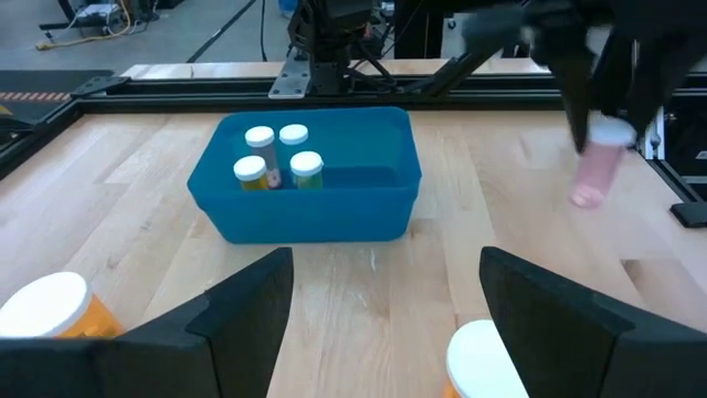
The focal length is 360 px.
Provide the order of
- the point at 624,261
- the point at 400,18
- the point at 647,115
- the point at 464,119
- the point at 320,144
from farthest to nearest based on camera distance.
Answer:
the point at 400,18, the point at 464,119, the point at 320,144, the point at 624,261, the point at 647,115

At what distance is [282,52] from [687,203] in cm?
306.5

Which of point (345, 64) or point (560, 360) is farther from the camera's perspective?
point (345, 64)

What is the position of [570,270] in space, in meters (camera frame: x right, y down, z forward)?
(0.170, 0.054, 0.283)

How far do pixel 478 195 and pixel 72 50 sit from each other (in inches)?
163.02

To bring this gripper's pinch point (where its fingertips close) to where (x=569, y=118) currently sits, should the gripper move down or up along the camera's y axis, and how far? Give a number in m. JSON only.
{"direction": "up", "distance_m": 0.074}

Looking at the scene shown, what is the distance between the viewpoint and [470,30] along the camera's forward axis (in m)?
0.210

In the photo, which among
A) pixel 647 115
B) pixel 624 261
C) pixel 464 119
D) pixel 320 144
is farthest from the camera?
pixel 464 119

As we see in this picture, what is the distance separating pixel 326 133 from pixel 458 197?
147mm

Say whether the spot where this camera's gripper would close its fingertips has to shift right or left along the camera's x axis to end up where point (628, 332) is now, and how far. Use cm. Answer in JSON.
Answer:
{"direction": "right", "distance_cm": 3.4}

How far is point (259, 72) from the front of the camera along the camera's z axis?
580mm

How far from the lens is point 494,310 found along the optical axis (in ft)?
0.322

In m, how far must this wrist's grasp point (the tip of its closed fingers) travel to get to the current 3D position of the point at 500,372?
0.100

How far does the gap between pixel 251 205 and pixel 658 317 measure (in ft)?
0.836

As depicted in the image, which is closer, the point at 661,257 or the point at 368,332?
the point at 368,332

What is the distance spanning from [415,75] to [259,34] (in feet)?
10.895

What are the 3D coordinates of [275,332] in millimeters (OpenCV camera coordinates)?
(-20, 33, 90)

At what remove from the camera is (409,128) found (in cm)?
32.1

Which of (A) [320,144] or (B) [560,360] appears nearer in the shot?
(B) [560,360]

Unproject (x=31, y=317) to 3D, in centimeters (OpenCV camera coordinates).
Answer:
(-18.1, 6.4, 19.7)

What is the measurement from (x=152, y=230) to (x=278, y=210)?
0.142m

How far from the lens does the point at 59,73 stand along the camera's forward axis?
9.265 feet

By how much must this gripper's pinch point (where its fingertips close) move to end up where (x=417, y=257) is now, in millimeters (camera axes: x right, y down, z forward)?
(40, 26, 190)

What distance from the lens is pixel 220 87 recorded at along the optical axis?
525 millimetres

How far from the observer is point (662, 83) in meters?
0.207

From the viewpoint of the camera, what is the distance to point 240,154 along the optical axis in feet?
1.150

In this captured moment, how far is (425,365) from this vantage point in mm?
233
